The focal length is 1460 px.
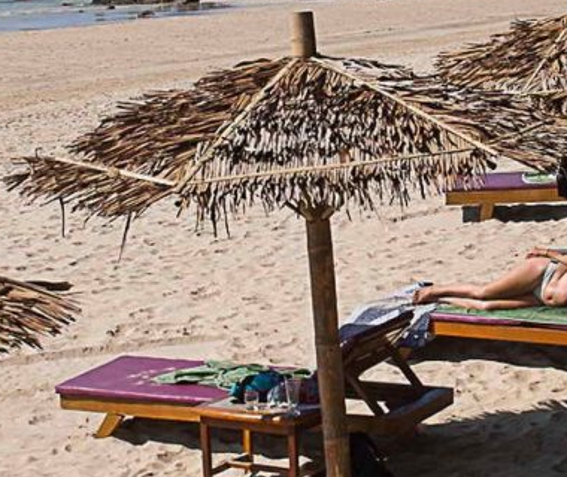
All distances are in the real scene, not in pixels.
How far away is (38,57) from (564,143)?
21.2 m

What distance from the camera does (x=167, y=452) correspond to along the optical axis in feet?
22.3

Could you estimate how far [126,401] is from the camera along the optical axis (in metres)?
6.74

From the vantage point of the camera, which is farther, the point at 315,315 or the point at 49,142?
the point at 49,142

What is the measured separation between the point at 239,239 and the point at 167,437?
3.98 m

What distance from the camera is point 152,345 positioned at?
27.6 feet

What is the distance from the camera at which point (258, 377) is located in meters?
6.37

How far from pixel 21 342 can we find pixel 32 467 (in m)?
2.58

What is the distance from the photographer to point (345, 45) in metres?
25.6

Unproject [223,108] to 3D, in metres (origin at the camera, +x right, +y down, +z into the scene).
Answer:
(-0.24, -0.52, 5.81)

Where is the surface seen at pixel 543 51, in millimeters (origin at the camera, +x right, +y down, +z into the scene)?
(1461, -1053, 8146)

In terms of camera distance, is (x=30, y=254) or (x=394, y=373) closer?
(x=394, y=373)

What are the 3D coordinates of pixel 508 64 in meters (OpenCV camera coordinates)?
(1.26, -0.98, 8.17)

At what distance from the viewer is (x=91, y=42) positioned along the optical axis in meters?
28.4

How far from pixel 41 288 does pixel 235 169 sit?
1329mm

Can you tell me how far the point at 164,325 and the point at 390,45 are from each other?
17148 millimetres

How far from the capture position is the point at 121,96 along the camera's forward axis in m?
19.8

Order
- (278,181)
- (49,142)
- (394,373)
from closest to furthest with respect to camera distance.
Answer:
(278,181)
(394,373)
(49,142)

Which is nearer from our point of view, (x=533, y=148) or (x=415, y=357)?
(x=533, y=148)

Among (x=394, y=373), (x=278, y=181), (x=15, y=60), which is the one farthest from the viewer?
(x=15, y=60)

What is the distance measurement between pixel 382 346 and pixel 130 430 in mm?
1357

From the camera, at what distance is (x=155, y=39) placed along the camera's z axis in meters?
28.5

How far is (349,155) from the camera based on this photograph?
17.9 ft
